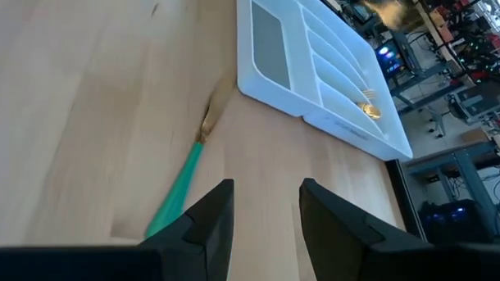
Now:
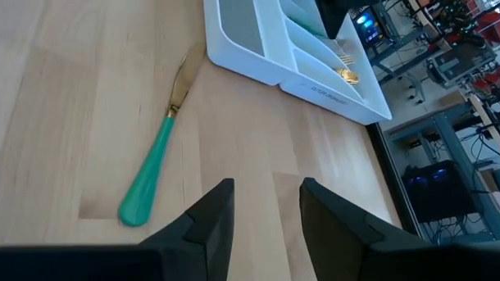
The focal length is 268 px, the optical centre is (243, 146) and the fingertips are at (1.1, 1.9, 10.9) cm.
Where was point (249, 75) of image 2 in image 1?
[275, 106]
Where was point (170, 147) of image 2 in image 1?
[197, 172]
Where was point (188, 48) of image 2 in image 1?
[219, 78]
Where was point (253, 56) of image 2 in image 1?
[280, 88]
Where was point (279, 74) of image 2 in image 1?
[303, 106]
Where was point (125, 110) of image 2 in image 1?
[160, 134]
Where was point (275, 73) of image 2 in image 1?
[299, 105]
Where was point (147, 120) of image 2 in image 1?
[179, 145]
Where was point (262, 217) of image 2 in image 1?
[279, 249]
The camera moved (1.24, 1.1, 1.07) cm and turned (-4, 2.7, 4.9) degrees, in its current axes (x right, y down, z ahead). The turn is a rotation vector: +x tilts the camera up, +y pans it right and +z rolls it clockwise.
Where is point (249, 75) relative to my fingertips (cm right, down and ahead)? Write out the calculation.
Match in image 1: (275, 106)
Lens distortion: small
Corrected for the turn = (275, 106) rotated by (4, -2.7, -4.9) degrees = (258, 85)
Shift in y = 85 - 75 = 10 px
Pixels from centre = 85 - 146 = -61 px
Depth = (focal length × move down - pixels from centre × move ahead) / shift = (268 × 1.1 - (-61) × 1.07) / 10 = (294.8 - (-65.27)) / 10 = 360.07 / 10 = 36.0 cm
Right of the camera = (x - centre x) × depth / focal length = (249 - 243) × 36.0 / 268 = 0.8 cm
Down from the camera = (y - centre y) × depth / focal length = (75 - 146) × 36.0 / 268 = -9.5 cm
From the fingertips = (right, down, depth) - fingertips = (0.8, -9.5, 36.0) - (1.1, 1.9, 10.9) = (-0.3, -11.4, 25.1) cm
Between the fingers? no
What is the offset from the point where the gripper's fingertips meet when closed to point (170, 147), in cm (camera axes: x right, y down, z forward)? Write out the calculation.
Match in image 1: (197, 172)
Lens distortion: small
Corrected for the turn = (197, 172) rotated by (4, -2.7, -4.9) degrees = (186, 158)
Shift in x = 186 - 170 = 16 px
Pixels from centre = 186 - 243 = -57 px
Depth = (focal length × move right - pixels from centre × move ahead) / shift = (268 × 1.24 - (-57) × 1.07) / 16 = (332.32 - (-60.99)) / 16 = 393.31 / 16 = 24.6 cm
Right of the camera = (x - centre x) × depth / focal length = (170 - 243) × 24.6 / 268 = -6.7 cm
Down from the camera = (y - centre y) × depth / focal length = (147 - 146) × 24.6 / 268 = 0.1 cm
From the fingertips = (right, down, depth) - fingertips = (-6.7, 0.1, 24.6) - (1.1, 1.9, 10.9) = (-7.8, -1.8, 13.7) cm
Between the fingers? no
